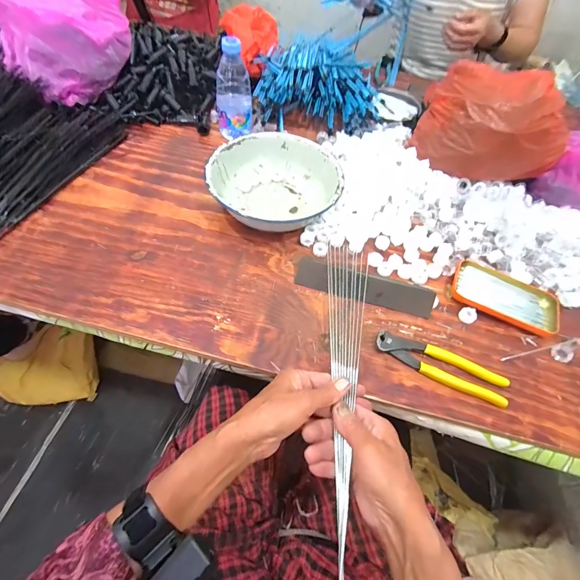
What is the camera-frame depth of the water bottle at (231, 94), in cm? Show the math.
Edges: (233, 36), (233, 138)
True span parallel to the image plane ~ 18.8 cm
Span in pixels = 138 - 36 = 102 px
Focal length ~ 330 px
Distance = focal length * true span / span in pixels = 330 * 18.8 / 102 = 60.8 cm
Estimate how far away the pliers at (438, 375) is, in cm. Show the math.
Edges: (375, 344), (508, 401)
True span parallel to the image plane ~ 18.4 cm
Span in pixels = sqrt((508 - 375)**2 + (401 - 344)**2) = 145 px
Distance = focal length * true span / span in pixels = 330 * 18.4 / 145 = 41.9 cm
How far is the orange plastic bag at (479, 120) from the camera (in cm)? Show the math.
Edges: (407, 142), (567, 142)
True span parallel to the image plane ~ 27.3 cm
Span in pixels = 567 - 407 = 160 px
Distance = focal length * true span / span in pixels = 330 * 27.3 / 160 = 56.3 cm
